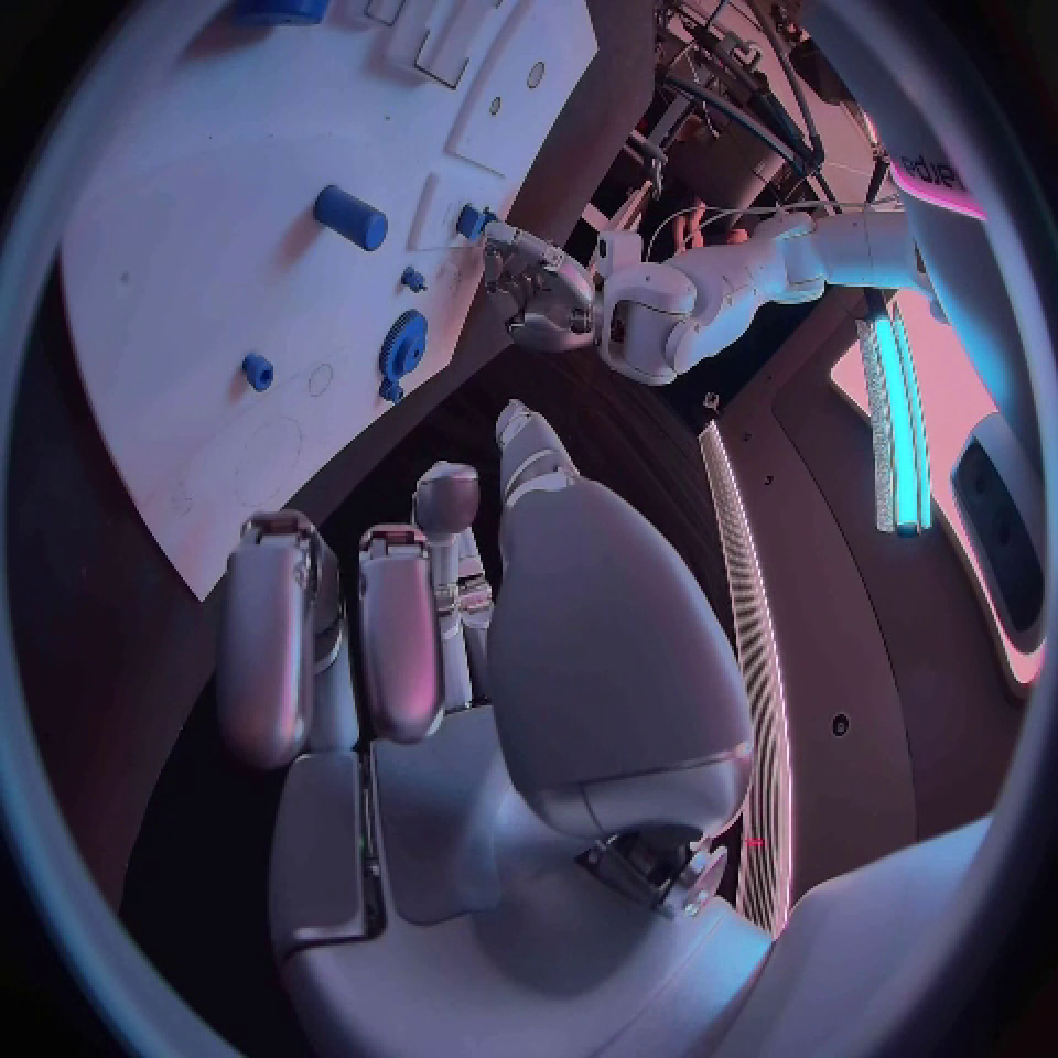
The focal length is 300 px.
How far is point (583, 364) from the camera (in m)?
1.728
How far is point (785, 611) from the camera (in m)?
1.418
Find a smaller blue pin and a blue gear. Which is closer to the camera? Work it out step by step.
Smaller blue pin: pixel (364, 225), depth ~ 9.2 cm
Blue gear: pixel (406, 342), depth ~ 25.2 cm
Compare the depths: 9.2 < 25.2
Closer: smaller blue pin
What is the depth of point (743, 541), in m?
1.975
